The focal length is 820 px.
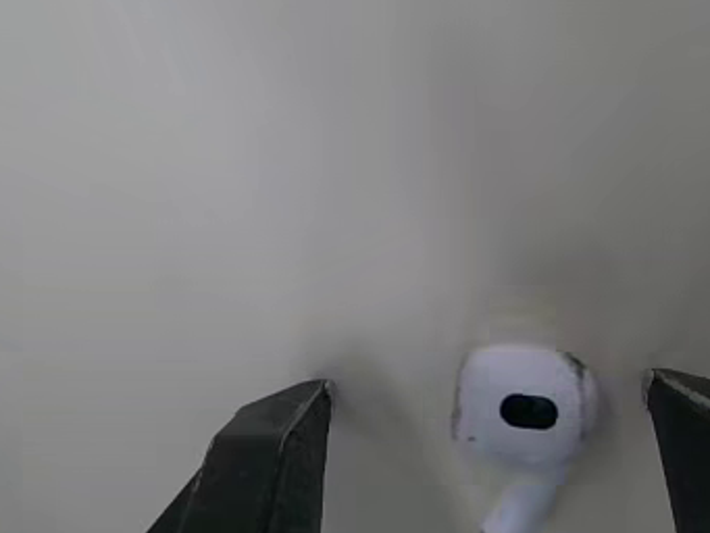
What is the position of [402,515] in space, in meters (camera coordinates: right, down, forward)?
(0.007, 0.034, 0.108)

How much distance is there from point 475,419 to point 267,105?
0.045 meters

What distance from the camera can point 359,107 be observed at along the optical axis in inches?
3.65

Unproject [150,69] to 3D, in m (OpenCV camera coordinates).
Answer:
(-0.023, -0.022, 0.096)

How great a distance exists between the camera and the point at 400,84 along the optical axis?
9.1 centimetres

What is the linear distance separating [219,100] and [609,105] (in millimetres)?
44

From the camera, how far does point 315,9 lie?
0.296 ft

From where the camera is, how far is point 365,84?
0.301ft

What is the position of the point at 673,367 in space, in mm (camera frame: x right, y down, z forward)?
(39, 12, 96)

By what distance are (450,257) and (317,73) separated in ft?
0.085

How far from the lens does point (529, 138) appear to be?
0.090 meters

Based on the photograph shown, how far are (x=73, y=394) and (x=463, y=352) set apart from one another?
5.3 cm

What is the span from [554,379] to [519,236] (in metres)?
0.018

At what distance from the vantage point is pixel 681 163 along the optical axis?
88 millimetres

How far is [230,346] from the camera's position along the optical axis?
106mm

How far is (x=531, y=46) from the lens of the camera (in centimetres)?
8.7

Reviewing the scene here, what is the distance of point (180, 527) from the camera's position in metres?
0.069

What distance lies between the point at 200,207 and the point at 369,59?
0.027 m
